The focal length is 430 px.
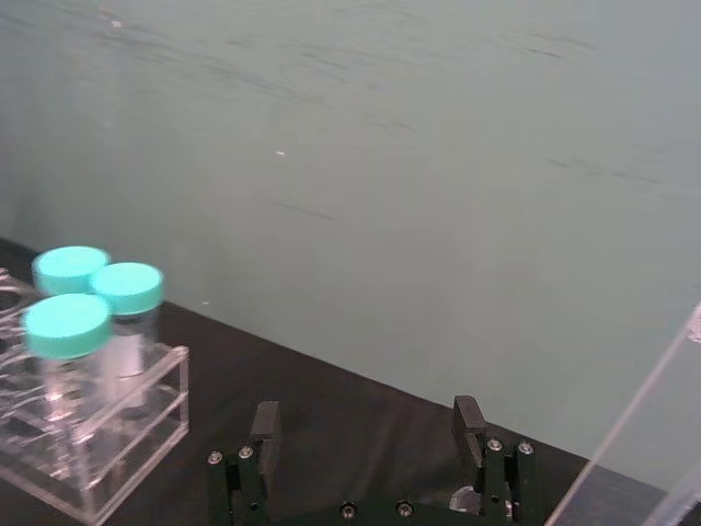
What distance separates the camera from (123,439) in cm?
24.1

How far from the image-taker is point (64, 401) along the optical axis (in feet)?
0.68

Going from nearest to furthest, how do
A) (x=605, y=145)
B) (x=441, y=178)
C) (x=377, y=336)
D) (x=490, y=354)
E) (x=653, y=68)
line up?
(x=653, y=68) → (x=605, y=145) → (x=441, y=178) → (x=490, y=354) → (x=377, y=336)

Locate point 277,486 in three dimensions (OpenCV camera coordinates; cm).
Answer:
(-4.5, 14.2, 27.4)

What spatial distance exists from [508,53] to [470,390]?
568 mm

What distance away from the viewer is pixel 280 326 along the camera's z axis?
0.88 meters

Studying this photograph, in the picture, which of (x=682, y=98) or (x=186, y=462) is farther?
(x=682, y=98)

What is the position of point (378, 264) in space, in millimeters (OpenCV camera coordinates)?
(51, 1, 744)

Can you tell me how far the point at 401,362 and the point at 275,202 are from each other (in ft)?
1.25

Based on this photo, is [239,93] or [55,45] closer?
[239,93]

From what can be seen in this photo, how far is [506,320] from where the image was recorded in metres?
0.71

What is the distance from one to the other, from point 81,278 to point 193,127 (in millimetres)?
587

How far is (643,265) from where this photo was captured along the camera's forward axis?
23.58 inches

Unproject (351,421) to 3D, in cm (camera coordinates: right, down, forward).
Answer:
(0.2, 12.0, 33.0)

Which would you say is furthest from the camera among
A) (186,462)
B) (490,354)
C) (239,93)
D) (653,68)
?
(490,354)

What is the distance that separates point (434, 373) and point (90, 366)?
0.69 meters

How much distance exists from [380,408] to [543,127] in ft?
1.44

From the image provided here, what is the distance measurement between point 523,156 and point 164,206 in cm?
64.8

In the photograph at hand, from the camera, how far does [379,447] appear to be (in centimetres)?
31.3

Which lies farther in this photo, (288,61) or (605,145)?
(288,61)

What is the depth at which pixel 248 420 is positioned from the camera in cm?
31.3

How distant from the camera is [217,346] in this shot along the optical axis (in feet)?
1.22

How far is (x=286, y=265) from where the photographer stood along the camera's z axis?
0.81 m
